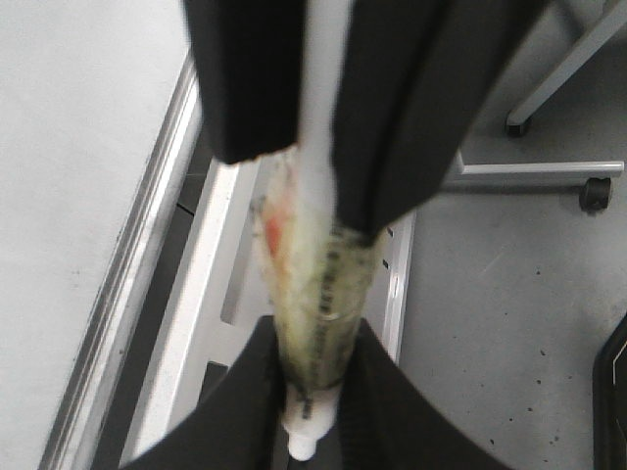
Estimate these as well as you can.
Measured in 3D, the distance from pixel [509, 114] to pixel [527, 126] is 2 in.
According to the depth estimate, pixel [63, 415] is 7 in from the camera.
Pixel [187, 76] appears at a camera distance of 9 in.
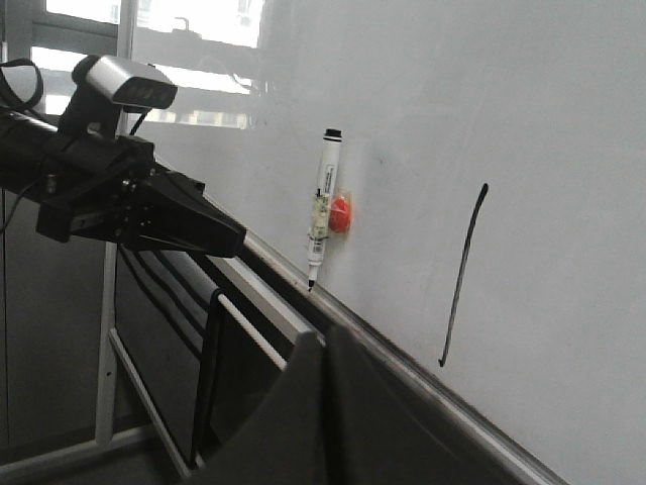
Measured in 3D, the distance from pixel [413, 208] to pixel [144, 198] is 7 in.
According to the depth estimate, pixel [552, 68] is 11 in from the camera.
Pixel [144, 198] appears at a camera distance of 13 in.
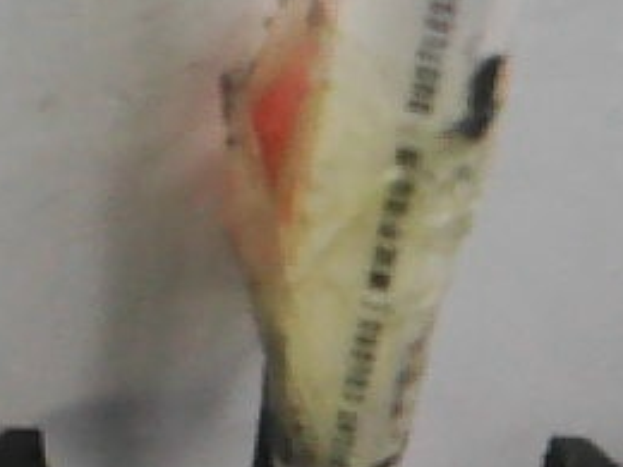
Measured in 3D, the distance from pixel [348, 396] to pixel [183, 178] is 1 in.
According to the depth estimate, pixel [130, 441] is 5 in from the camera.
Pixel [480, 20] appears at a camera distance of 3 in.
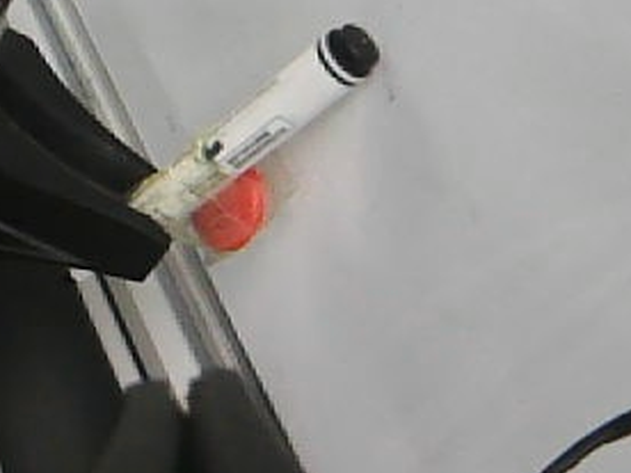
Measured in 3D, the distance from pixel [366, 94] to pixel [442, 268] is 2 in.
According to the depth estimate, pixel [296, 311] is 14 in from the camera.
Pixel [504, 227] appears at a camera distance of 10 in.
